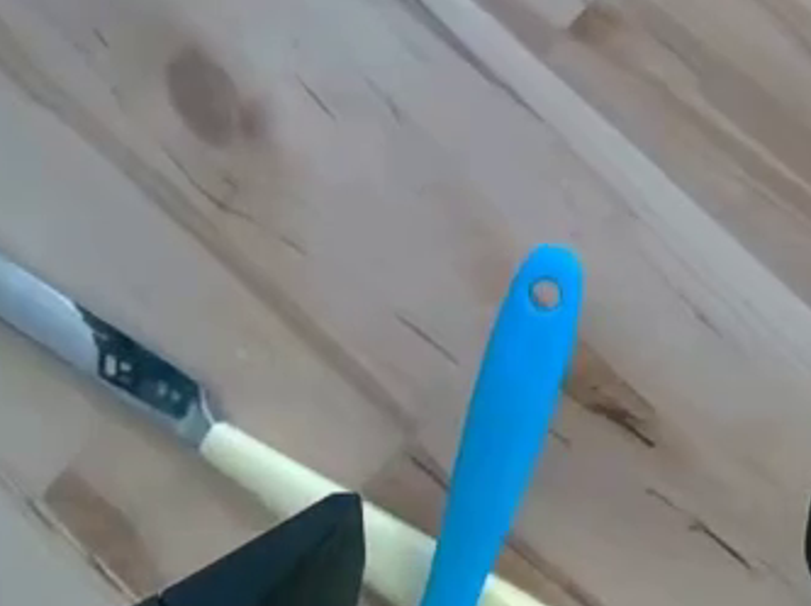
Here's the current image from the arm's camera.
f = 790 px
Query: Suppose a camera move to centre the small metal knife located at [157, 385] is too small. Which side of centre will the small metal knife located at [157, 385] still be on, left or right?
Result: Left
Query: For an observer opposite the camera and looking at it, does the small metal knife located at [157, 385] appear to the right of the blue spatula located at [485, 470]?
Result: Yes
